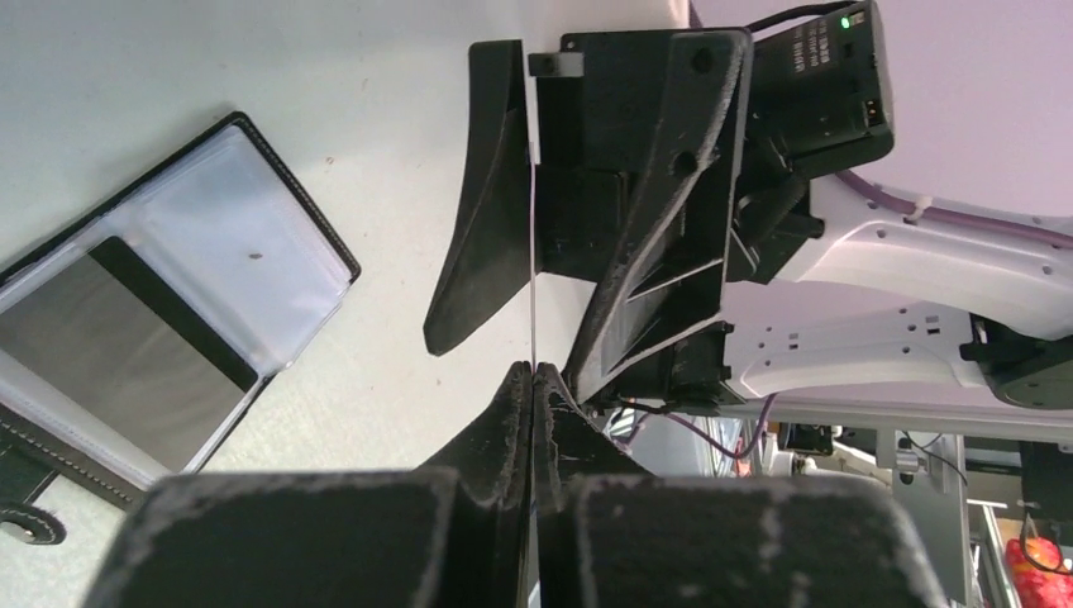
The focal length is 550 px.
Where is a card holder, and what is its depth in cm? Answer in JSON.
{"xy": [168, 303], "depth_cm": 22.8}
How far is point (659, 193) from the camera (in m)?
0.173
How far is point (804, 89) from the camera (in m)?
0.232
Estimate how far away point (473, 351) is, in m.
0.418
